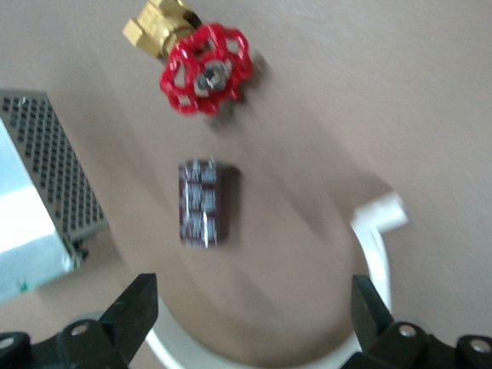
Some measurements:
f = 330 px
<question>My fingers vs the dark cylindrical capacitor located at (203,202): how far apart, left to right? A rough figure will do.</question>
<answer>3 centimeters left</answer>
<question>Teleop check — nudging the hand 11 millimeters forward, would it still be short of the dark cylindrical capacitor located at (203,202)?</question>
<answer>yes</answer>
